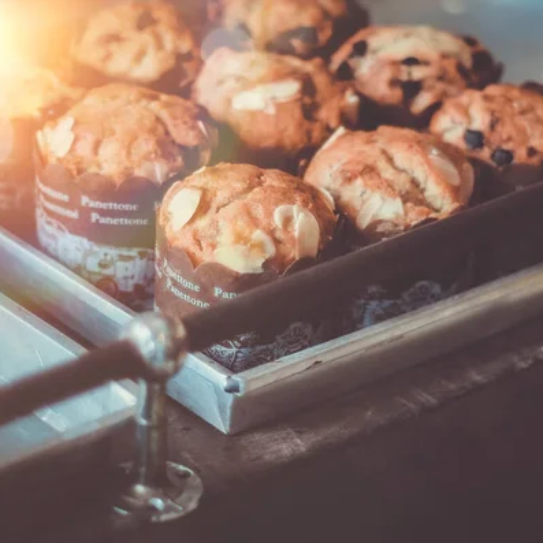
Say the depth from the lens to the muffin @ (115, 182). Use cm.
It's roughly 64.6 cm from the lens.
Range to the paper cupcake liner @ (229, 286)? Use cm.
60.1 cm from the camera.
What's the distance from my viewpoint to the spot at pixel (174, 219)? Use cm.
It's 61.9 cm away.
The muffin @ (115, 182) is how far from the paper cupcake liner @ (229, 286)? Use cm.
About 7.8 cm, straight-line.
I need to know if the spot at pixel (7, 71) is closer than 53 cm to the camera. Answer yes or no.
no
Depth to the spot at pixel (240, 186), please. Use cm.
The depth is 62.8 cm.
